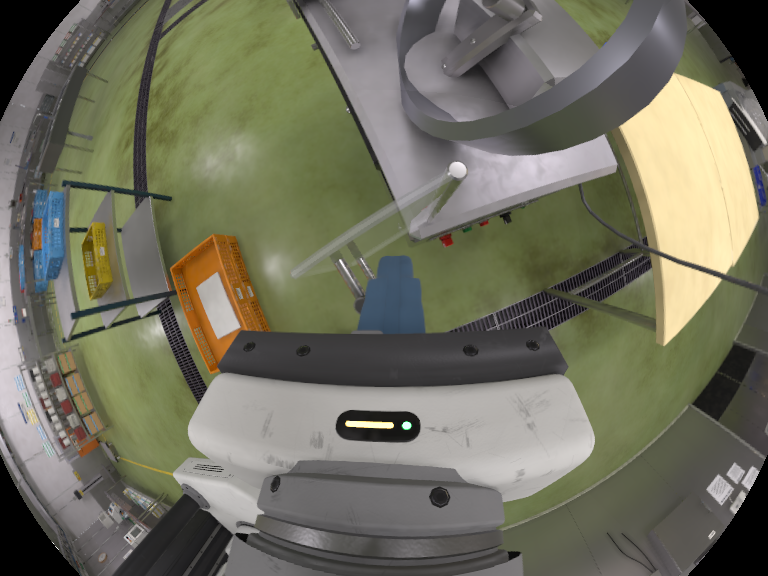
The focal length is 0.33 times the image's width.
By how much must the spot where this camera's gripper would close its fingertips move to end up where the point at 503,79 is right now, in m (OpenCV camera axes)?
(0.161, -0.282, 0.078)

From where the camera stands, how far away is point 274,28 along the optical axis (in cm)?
105.8

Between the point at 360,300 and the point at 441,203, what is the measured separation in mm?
97

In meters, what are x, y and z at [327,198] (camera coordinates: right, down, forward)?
(-0.289, -0.457, 1.211)

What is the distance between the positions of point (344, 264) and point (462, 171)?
96mm

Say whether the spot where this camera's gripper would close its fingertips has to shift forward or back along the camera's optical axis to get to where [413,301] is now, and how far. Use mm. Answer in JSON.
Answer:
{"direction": "back", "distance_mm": 49}

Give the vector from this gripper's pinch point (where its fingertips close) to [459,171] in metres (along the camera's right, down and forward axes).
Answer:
(0.032, -0.050, -0.043)

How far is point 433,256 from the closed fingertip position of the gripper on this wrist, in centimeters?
107.6

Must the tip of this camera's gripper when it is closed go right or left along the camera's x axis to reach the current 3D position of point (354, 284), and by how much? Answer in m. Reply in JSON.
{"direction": "left", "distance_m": 0.028}

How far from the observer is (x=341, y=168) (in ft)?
3.89

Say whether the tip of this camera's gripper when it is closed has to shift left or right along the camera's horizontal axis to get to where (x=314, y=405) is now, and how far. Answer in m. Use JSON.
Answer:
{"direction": "left", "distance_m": 0.025}

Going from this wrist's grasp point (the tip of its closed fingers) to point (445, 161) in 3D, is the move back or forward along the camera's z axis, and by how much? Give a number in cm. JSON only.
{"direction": "forward", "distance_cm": 13.7}

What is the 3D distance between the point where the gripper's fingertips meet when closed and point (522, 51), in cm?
31.1

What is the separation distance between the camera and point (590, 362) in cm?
119.1

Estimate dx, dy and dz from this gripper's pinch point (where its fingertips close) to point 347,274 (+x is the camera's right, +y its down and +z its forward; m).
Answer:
(-0.033, 0.003, 0.006)

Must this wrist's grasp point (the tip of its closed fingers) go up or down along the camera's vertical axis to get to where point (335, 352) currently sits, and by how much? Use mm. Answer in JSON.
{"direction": "down", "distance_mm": 31}

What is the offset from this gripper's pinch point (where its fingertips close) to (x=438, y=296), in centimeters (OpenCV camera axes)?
(26.2, 5.4, 106.4)

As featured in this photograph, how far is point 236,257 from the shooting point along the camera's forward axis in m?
1.29

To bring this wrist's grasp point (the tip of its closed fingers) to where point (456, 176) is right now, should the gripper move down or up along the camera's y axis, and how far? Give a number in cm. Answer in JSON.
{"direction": "up", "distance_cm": 4.7}
